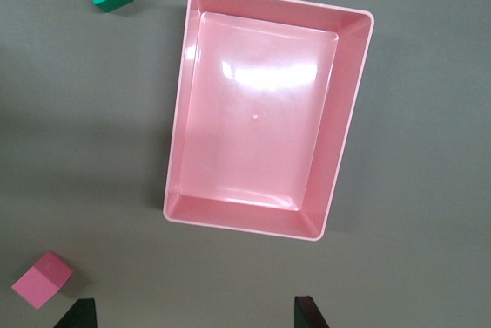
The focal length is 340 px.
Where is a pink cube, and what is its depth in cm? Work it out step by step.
Position in the image: (48, 275)
Edges: (31, 268), (55, 292)
Span in pixels = √((55 - 31)² + (292 - 268)²) = 34 px
Actual span ≈ 5.9 cm
Depth = focal length × actual span / span in pixels = 340 × 5.9 / 34 = 59.0 cm
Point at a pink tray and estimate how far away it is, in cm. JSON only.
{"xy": [272, 64], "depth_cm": 53.1}
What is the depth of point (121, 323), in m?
0.655
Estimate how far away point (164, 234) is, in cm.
60.7
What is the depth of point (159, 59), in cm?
53.2
